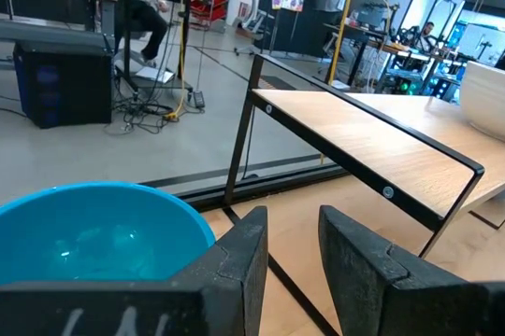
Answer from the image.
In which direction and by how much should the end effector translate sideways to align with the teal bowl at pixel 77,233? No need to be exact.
left 16 cm
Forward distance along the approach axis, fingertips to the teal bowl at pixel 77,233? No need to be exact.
11 cm
